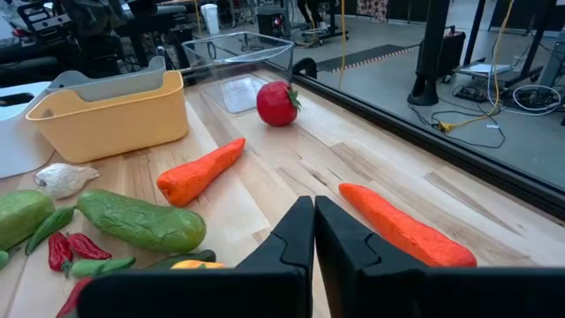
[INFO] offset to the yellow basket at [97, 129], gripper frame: Left by 0.274 m, then down by 0.041 m, then forward by 0.285 m
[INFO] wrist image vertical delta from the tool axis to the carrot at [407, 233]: Down by 0.077 m
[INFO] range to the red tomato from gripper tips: 0.341 m
